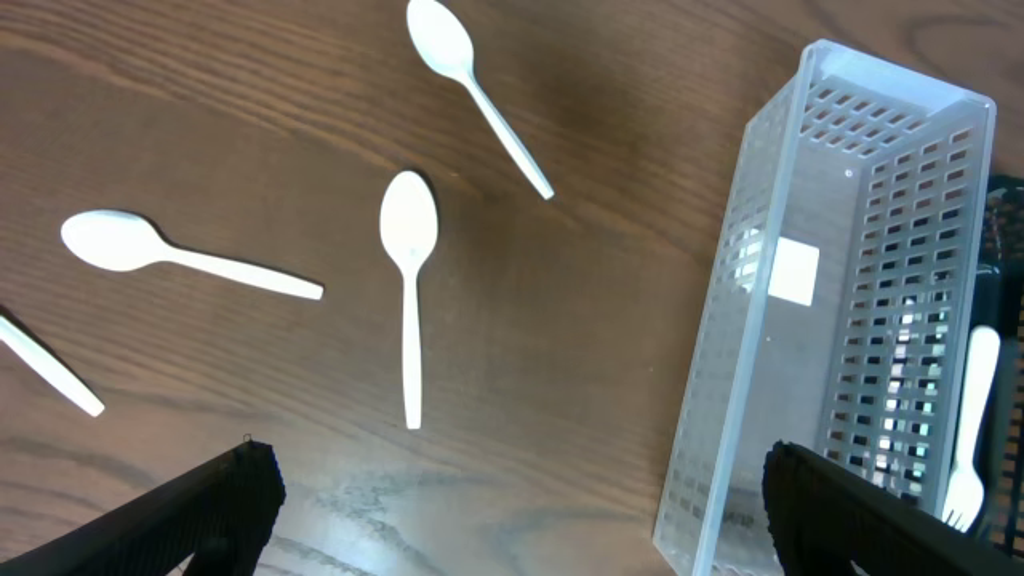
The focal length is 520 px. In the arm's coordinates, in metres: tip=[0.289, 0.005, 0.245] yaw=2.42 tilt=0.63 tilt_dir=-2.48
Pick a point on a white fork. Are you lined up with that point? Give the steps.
White fork: at (965, 490)
Spot straight below the gripper: (461, 399)
Gap right in the image ≈ 0.355 m
Gap up in the image ≈ -0.063 m
Image right, in the arm's axes = (cos(yaw), sin(yaw)) = (cos(2.42), sin(2.42)) = (-0.751, 0.661)
Image up, in the arm's axes = (-sin(yaw), cos(yaw)) = (-0.661, -0.751)
Move = gap right · image right + gap up · image up = 0.355 · (-0.751, 0.661) + (-0.063) · (-0.661, -0.751) = (-0.225, 0.282) m
Target = tip + move = (0.289, 0.005) + (-0.225, 0.282) = (0.064, 0.287) m
Length of the move = √((-0.225)² + 0.282²) = 0.361 m
Lined up (within 0.02 m)? 0.361 ≥ 0.02, so no
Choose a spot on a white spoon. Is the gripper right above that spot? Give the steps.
White spoon: at (407, 207)
Spot straight below the gripper: (461, 399)
Gap right in the image ≈ -0.040 m
Gap up in the image ≈ 0.127 m
Image right, in the arm's axes = (cos(yaw), sin(yaw)) = (cos(2.42), sin(2.42)) = (-0.751, 0.661)
Image up, in the arm's axes = (-sin(yaw), cos(yaw)) = (-0.661, -0.751)
Move = gap right · image right + gap up · image up = -0.040 · (-0.751, 0.661) + 0.127 · (-0.661, -0.751) = (-0.054, -0.122) m
Target = tip + move = (0.289, 0.005) + (-0.054, -0.122) = (0.235, -0.117) m
Length of the move = √((-0.054)² + (-0.122)²) = 0.133 m
Lined up (within 0.02 m)? 0.133 ≥ 0.02, so no
